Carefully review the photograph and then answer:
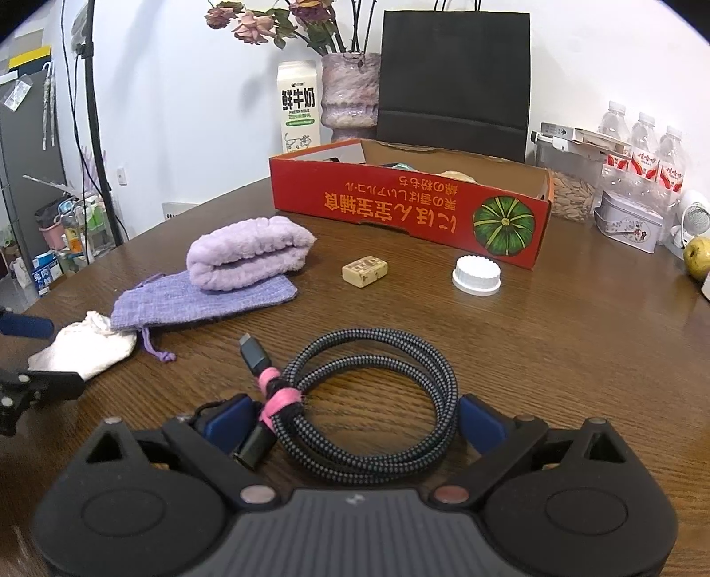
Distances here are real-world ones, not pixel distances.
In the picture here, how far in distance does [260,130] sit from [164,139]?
492 mm

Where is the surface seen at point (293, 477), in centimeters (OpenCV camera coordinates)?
(-2.6, 6.4, 12.2)

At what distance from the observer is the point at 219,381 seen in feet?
0.57

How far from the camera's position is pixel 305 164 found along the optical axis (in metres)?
0.34

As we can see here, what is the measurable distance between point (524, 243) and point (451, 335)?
0.444 feet

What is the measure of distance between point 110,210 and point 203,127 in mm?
389

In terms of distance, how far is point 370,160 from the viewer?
53.0 centimetres

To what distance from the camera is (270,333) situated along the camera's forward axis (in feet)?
0.69

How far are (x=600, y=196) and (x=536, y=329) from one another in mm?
380

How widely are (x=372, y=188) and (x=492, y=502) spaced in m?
0.32

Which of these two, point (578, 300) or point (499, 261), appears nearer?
point (578, 300)

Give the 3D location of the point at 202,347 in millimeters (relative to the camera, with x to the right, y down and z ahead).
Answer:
(-101, 18, 198)

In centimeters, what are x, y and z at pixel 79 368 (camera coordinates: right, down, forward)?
(-18.7, 3.2, 16.2)

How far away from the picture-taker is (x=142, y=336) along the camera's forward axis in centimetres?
20.5

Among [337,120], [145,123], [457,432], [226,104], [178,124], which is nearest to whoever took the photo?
[457,432]

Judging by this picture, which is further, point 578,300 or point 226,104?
point 226,104

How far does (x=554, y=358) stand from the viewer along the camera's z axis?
0.19 m

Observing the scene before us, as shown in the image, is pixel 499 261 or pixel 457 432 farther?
pixel 499 261

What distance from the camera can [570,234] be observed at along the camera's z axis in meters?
0.37

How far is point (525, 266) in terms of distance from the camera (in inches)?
11.01

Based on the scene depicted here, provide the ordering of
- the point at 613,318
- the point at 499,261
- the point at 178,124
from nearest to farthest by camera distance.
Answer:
1. the point at 613,318
2. the point at 499,261
3. the point at 178,124

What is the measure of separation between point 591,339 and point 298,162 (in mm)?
343

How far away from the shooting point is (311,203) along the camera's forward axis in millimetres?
372
